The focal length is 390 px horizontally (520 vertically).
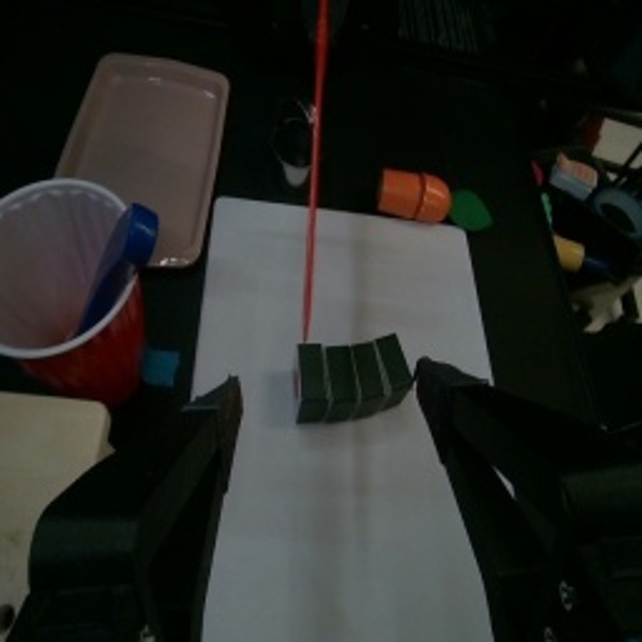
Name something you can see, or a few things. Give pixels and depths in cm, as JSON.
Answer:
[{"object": "roll", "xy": [349, 379], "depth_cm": 32.3}]

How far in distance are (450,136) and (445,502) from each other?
39.2 cm

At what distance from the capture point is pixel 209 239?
0.413 metres

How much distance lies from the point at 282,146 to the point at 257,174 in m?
0.039

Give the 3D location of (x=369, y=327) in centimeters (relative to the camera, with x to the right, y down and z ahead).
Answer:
(4.8, 0.4, 39.4)

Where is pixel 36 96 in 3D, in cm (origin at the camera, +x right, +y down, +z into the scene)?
(-34.7, -20.5, 46.4)

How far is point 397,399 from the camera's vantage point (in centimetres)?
34.3

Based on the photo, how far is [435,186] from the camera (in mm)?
443

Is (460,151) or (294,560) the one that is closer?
(294,560)

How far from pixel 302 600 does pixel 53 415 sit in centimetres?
19.0

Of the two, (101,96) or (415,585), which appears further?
(101,96)

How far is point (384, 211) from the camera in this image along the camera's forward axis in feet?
1.501

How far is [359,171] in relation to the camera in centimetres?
49.4

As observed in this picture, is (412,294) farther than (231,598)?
Yes

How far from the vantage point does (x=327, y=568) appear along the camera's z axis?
0.294 m

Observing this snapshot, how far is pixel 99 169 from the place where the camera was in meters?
0.427

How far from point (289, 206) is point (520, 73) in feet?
1.445

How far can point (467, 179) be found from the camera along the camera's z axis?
516 millimetres
